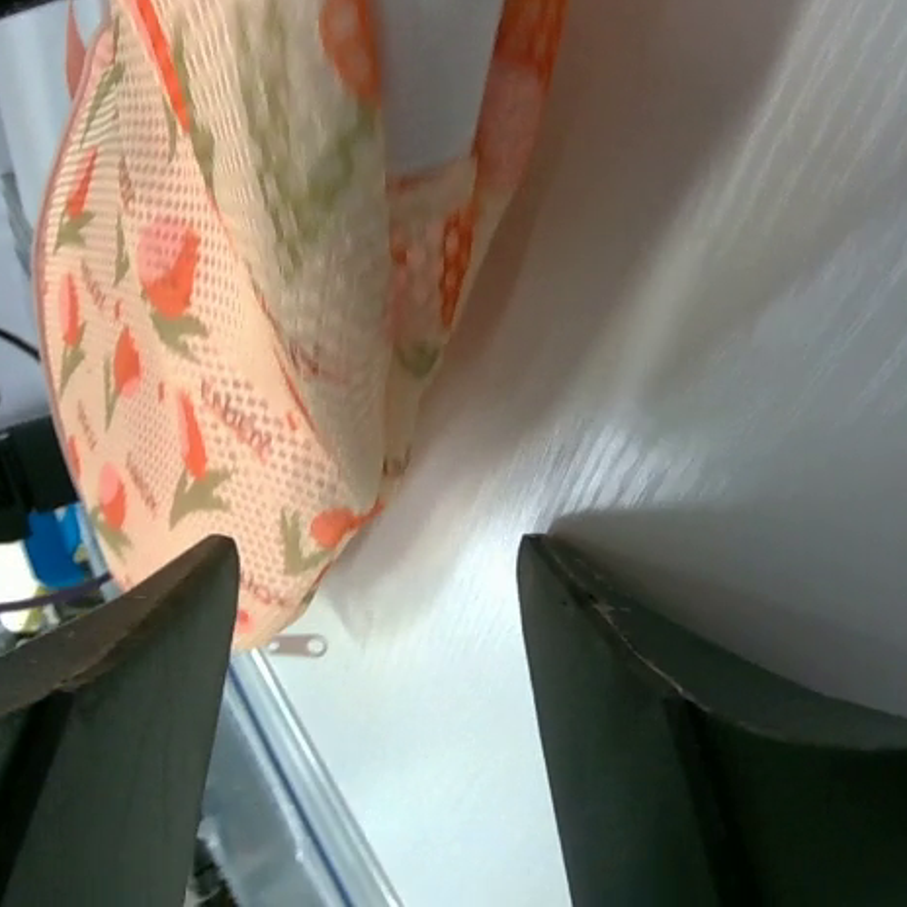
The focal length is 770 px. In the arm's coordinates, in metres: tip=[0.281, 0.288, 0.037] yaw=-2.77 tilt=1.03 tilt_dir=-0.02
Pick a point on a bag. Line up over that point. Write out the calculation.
Bag: pixel (223, 321)
Where the gripper would land: (481, 507)
Error right in the picture ≈ -0.041 m
Error up in the picture ≈ 0.035 m
Picture right, in the arm's axes = (cos(yaw), sin(yaw)) = (cos(-2.77), sin(-2.77)) = (-0.932, -0.363)
Picture up, in the arm's axes = (-sin(yaw), cos(yaw)) = (0.363, -0.932)
Move = error right × picture right + error up × picture up = -0.041 × (-0.932, -0.363) + 0.035 × (0.363, -0.932) = (0.051, -0.018) m
Goal = tip + move = (0.281, 0.288) + (0.051, -0.018) = (0.332, 0.270) m
Length of the move = √(0.051² + (-0.018)²) = 0.054 m
Lined up before moving (within 0.02 m)? 0.054 ≥ 0.02, so no
